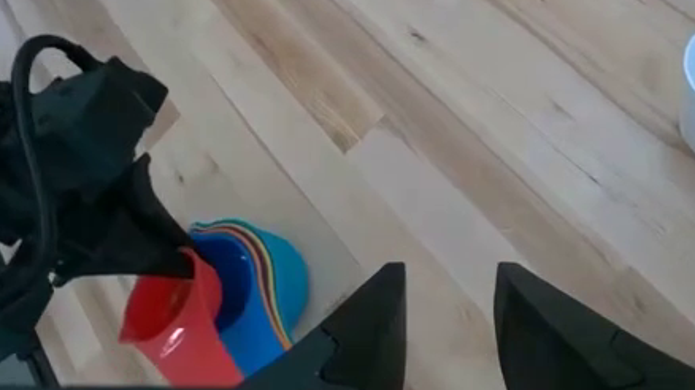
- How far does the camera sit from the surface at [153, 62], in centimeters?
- roughly 51.1 centimeters
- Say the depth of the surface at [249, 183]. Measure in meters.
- roughly 0.431 meters
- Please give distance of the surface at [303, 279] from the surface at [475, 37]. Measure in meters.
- roughly 0.218 meters
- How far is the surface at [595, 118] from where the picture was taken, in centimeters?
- roughly 32.3 centimeters
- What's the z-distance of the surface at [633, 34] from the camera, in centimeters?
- roughly 32.4 centimeters
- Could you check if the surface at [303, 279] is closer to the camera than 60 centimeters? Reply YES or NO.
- YES
